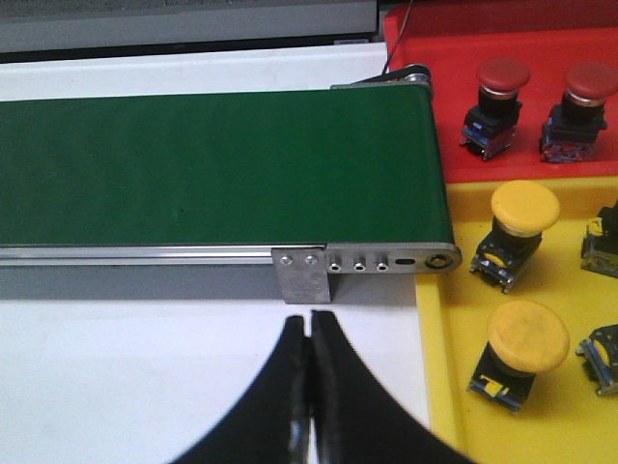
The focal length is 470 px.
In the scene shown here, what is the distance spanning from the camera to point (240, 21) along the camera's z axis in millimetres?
529

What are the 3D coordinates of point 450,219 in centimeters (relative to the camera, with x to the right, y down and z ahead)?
(9.0, -0.1, 29.5)

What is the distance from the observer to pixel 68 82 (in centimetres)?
54.3

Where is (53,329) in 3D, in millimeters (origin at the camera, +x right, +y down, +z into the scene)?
(-185, 79, 352)

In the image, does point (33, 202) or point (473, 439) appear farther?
point (33, 202)

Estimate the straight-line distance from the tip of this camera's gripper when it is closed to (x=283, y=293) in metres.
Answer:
0.218

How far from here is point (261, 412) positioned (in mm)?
73

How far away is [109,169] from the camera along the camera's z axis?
34.4 cm

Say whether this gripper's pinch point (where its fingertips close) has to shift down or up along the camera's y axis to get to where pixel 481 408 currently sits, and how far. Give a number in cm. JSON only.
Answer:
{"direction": "down", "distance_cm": 8.1}

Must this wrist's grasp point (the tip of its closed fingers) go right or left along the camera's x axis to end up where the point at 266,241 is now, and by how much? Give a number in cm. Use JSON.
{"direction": "left", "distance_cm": 2.8}

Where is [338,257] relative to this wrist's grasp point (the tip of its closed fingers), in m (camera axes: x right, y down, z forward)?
(0.017, -0.009, 0.174)

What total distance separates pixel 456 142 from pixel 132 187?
0.274 m

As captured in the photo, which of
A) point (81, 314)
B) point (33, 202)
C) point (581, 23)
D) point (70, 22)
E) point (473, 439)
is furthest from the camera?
point (70, 22)

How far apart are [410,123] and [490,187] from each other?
0.250 feet

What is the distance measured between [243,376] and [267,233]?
0.324 feet

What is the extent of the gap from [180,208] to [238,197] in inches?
1.56

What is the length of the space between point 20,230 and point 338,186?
21.2cm

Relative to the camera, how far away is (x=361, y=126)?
0.349 metres

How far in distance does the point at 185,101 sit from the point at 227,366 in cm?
20.7

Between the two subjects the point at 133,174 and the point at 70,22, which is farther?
the point at 70,22

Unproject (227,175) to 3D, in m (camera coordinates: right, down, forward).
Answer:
(-0.055, -0.032, 0.331)

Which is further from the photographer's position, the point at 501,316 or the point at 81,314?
the point at 81,314

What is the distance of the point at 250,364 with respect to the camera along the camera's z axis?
0.321 meters

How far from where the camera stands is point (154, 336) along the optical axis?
0.340 metres

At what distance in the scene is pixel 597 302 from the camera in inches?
12.67

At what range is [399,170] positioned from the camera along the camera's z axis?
31.9 cm

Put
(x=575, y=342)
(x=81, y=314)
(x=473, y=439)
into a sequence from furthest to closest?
1. (x=81, y=314)
2. (x=575, y=342)
3. (x=473, y=439)
